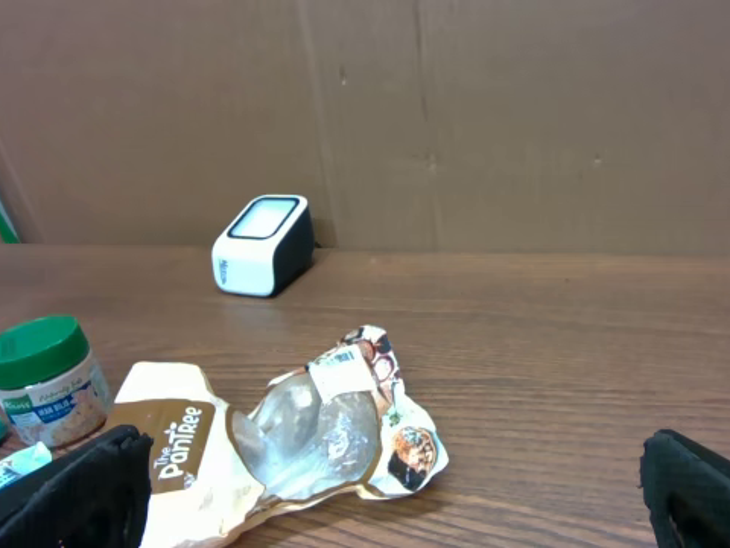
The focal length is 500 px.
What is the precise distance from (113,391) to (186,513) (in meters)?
0.22

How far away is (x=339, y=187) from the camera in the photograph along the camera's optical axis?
0.66 m

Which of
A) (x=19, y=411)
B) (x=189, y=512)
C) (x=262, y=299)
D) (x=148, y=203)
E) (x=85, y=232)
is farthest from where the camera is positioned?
(x=85, y=232)

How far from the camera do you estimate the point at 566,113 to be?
0.52 metres

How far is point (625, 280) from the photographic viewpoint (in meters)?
0.50

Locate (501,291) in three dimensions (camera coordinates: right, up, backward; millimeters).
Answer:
(148, -19, -525)

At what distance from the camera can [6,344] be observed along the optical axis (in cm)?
38.9

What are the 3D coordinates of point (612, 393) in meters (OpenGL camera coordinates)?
(0.187, -0.090, -0.357)

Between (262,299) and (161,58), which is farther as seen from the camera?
(161,58)

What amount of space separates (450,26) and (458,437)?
422 mm

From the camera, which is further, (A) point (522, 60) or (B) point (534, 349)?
(A) point (522, 60)

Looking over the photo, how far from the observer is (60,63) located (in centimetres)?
76.1

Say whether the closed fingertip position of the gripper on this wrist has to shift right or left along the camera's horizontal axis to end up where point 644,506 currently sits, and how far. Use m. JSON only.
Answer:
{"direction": "right", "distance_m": 0.153}

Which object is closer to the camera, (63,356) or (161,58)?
(63,356)

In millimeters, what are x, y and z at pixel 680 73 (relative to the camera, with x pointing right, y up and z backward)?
(312, 198, -458)

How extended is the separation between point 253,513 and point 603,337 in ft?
1.04

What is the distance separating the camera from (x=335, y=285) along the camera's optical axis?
1.956 ft

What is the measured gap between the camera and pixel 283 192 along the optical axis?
2.308 ft

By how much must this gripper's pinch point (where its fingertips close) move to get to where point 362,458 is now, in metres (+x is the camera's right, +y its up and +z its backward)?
(-0.009, -0.078, -0.207)

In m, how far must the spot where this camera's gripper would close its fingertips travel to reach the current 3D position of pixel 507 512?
0.23

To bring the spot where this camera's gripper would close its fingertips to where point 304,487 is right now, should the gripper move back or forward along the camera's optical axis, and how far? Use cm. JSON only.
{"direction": "forward", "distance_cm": 19.6}

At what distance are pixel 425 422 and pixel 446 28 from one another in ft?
1.38

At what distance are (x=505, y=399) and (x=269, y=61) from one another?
495mm

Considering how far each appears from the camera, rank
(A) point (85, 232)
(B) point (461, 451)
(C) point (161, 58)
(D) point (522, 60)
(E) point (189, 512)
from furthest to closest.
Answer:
(A) point (85, 232)
(C) point (161, 58)
(D) point (522, 60)
(B) point (461, 451)
(E) point (189, 512)

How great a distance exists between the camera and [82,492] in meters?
0.08

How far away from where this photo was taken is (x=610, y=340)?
1.363ft

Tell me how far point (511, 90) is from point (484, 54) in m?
0.05
